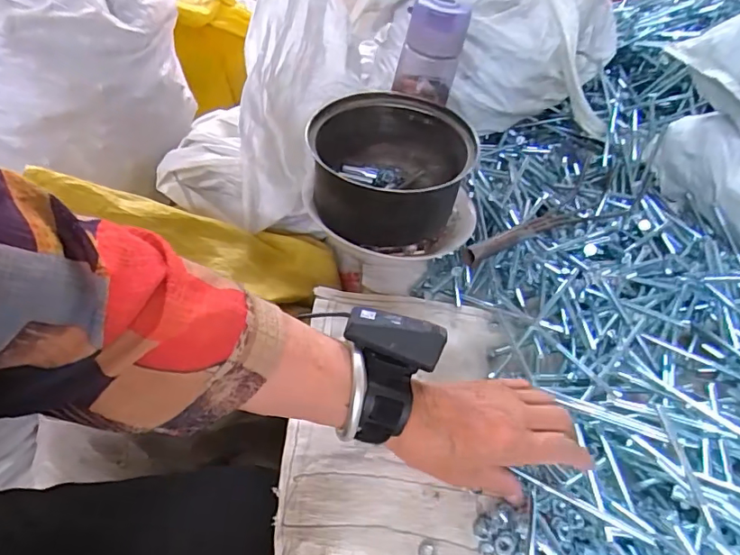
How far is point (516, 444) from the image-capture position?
363 millimetres

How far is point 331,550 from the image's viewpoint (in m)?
0.36

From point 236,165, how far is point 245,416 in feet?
1.01

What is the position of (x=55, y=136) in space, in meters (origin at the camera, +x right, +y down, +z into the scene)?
(-0.350, -0.157, 0.543)

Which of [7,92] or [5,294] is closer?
[5,294]

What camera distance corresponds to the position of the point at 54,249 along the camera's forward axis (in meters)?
0.25

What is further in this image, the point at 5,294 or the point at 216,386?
the point at 216,386

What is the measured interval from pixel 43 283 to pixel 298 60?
480mm

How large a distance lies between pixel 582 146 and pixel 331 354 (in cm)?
69.8

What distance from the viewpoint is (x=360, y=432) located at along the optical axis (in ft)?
1.24

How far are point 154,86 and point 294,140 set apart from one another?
0.17m

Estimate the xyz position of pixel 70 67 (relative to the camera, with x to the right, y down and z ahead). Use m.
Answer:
(-0.316, -0.222, 0.516)

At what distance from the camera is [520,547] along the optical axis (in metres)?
0.39

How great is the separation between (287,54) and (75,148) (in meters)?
0.27

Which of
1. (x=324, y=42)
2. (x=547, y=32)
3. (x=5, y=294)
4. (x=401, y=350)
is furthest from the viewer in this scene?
(x=547, y=32)

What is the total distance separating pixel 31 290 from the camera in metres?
0.23

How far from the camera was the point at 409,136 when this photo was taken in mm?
619

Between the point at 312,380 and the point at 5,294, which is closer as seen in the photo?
the point at 5,294

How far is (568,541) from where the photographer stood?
399mm

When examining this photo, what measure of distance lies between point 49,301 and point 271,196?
0.38 meters

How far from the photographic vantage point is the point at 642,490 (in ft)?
1.44

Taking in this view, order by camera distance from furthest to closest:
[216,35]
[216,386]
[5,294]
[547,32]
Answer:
1. [216,35]
2. [547,32]
3. [216,386]
4. [5,294]

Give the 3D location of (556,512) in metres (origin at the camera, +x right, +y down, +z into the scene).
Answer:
(0.146, 0.186, 0.415)
